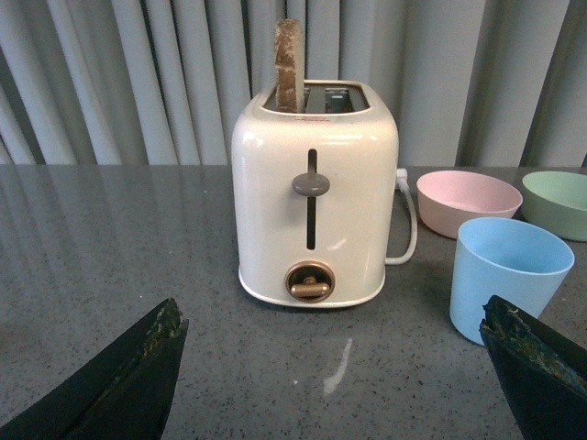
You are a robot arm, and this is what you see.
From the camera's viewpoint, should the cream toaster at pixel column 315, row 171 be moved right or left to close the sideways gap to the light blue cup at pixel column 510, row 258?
right
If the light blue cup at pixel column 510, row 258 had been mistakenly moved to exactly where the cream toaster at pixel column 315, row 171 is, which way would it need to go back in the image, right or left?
right
